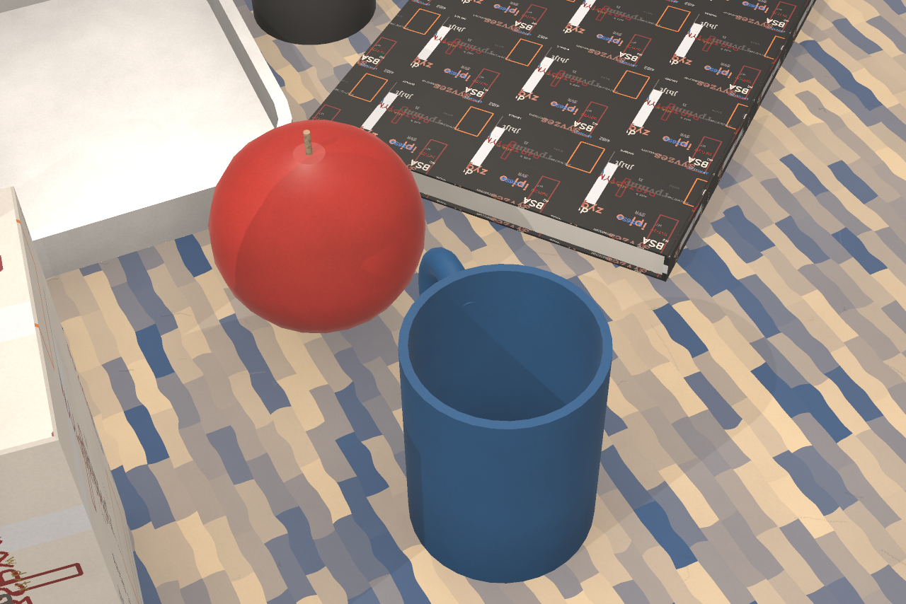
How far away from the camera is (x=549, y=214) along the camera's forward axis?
1.882 ft

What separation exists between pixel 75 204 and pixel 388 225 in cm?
16.3

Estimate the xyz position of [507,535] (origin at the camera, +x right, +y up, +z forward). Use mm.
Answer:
(18, -75, 456)

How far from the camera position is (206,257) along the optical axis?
581mm

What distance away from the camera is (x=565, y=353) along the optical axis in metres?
0.472

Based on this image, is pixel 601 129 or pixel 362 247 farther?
pixel 601 129

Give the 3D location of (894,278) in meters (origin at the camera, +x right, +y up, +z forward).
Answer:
(0.177, 0.010, 0.569)

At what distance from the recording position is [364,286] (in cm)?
51.1

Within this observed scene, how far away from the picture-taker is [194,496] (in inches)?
19.84

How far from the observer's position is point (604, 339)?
43.5cm

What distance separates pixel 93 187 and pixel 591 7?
0.798 ft

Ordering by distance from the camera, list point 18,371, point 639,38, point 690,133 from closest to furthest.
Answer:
point 18,371
point 690,133
point 639,38

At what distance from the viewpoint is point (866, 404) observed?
1.730 feet

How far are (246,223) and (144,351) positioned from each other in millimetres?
79

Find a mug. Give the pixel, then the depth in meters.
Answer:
(502,370), 0.493 meters

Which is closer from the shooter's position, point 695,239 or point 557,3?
point 695,239

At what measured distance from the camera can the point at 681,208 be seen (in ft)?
1.886

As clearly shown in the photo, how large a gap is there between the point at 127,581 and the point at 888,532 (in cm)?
25.7
